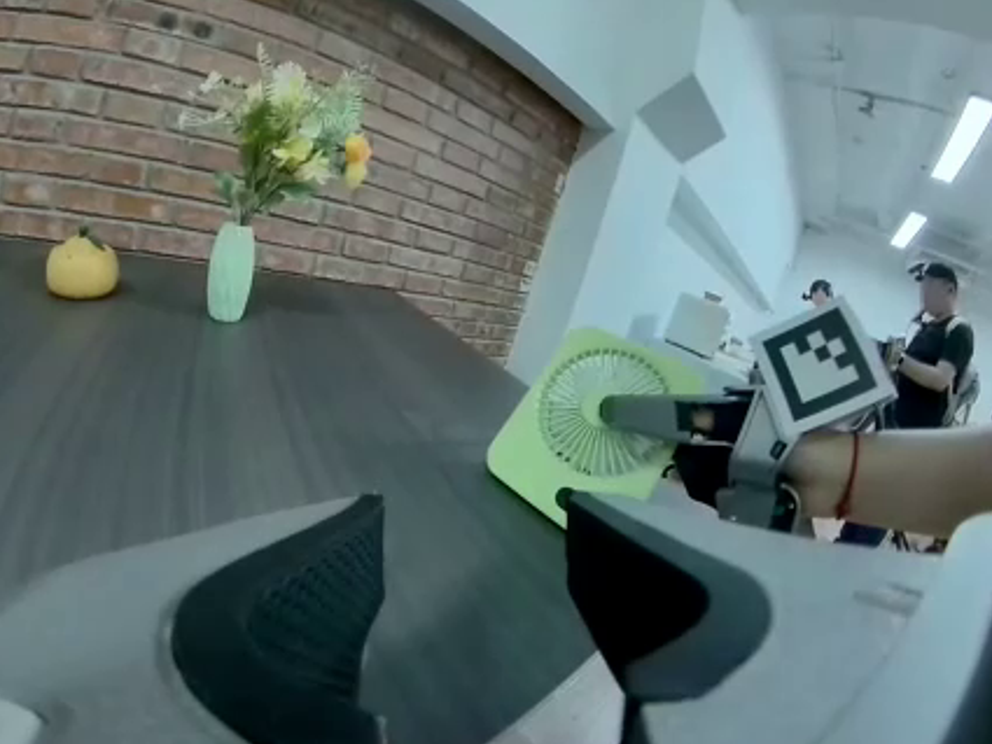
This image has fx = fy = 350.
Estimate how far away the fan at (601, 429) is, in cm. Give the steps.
True size ≈ 12.9 cm
Endpoints: (535, 384), (662, 472)
Size in the image = sqrt((662 - 535)^2 + (472 - 384)^2) = 155 px
Depth = focal length * true size / size in the image = 350 * 12.9 / 155 = 29.1 cm
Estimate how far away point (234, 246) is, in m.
0.381
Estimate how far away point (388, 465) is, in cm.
26.8
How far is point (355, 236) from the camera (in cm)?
78.9
